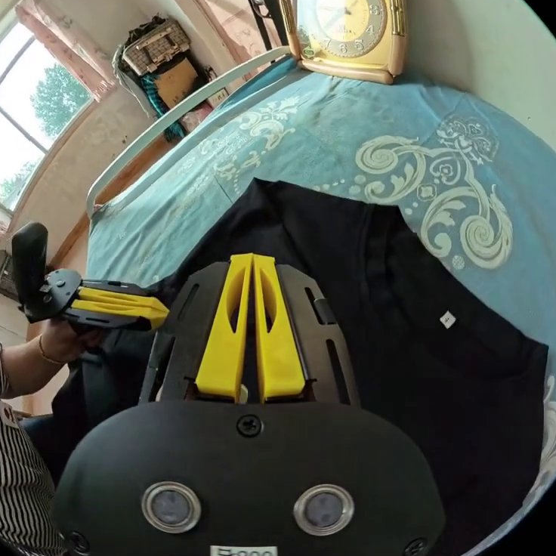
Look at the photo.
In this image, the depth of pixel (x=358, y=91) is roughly 0.406 meters.
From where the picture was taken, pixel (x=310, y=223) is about 0.293 meters away.
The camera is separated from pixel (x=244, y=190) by 0.392 meters.
